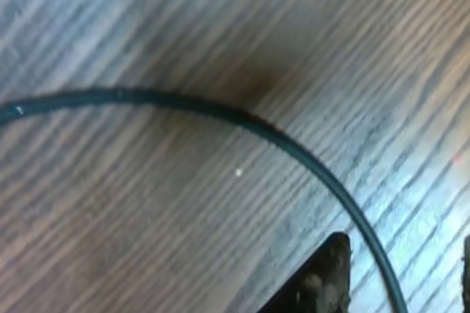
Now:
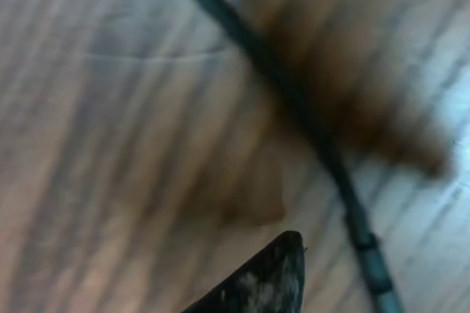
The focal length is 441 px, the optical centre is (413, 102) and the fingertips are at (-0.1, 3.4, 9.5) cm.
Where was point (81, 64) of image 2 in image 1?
[268, 240]
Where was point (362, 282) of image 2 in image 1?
out of view
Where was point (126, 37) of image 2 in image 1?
[298, 224]
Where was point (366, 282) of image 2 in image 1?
out of view
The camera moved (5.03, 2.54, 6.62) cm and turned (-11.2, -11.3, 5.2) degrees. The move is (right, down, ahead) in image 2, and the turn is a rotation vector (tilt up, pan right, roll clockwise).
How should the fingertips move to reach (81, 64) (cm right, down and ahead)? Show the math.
Match in image 1: (268, 240)
Lens distortion: small
With the camera's turn undone = (268, 240) rotated by (11.2, 11.3, -5.2) degrees = (372, 154)
Disparity in x = 372 - 81 = 291 px
Pixels from centre = 372 - 413 = -41 px
Depth = (focal length · move right - pixels from centre · move ahead) / disparity = (441 · 5.03 - (-41) · 6.62) / 291 = (2218.23 - (-271.42)) / 291 = 2489.65 / 291 = 8.6 cm
Right of the camera = (x - centre x) · depth / focal length = (81 - 413) · 8.6 / 441 = -6.5 cm
Down from the camera = (y - centre y) · depth / focal length = (64 - 102) · 8.6 / 441 = -0.7 cm
From the fingertips = (right, down, depth) - fingertips = (-6.5, -0.7, 8.6) - (-0.1, 3.4, 9.5) = (-6.4, -4.1, -0.9) cm
Between the fingers? no
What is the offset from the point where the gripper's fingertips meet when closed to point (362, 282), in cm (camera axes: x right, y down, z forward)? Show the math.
Match in image 1: out of view, so can't triangulate
Depth by eye ≈ 11.8 cm
Right of the camera = (x - centre x) · depth / focal length = (362 - 413) · 11.8 / 441 = -1.4 cm
Down from the camera = (y - centre y) · depth / focal length = (282 - 102) · 11.8 / 441 = 4.8 cm
From the fingertips = (right, down, depth) - fingertips = (-1.4, 4.8, 11.8) - (-0.1, 3.4, 9.5) = (-1.3, 1.4, 2.3) cm
Between the fingers? no
